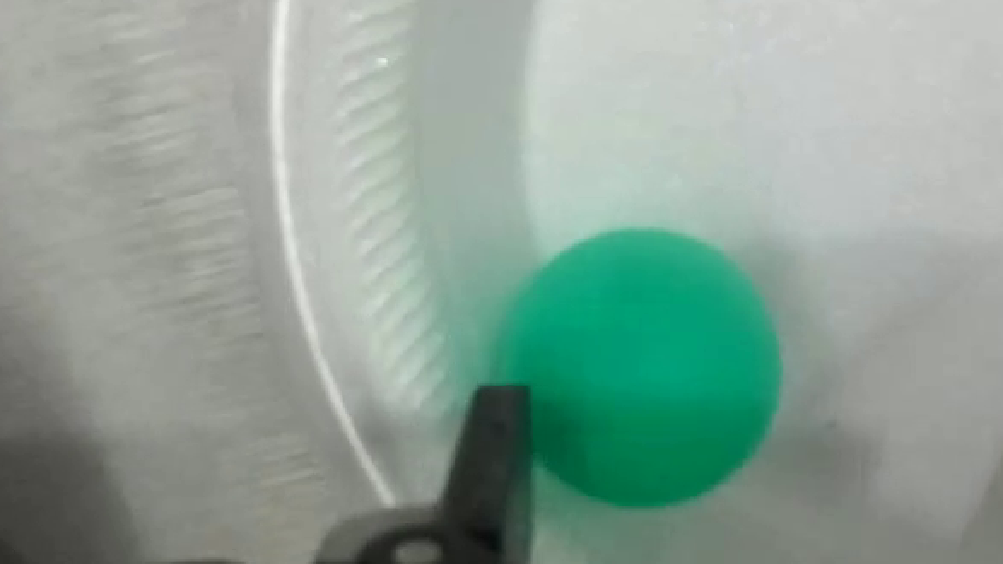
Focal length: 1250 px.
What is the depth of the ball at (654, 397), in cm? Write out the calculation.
Real size ≈ 4.0 cm
Opposite edges: (582, 241), (699, 494)
Size in pixels = √((699 - 582)² + (494 - 241)²) = 279 px
Depth = focal length × real size / size in pixels = 1250 × 4.0 / 279 = 17.9 cm
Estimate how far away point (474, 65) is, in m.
0.19
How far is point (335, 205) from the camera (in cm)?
17.9
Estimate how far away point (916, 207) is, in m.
0.20
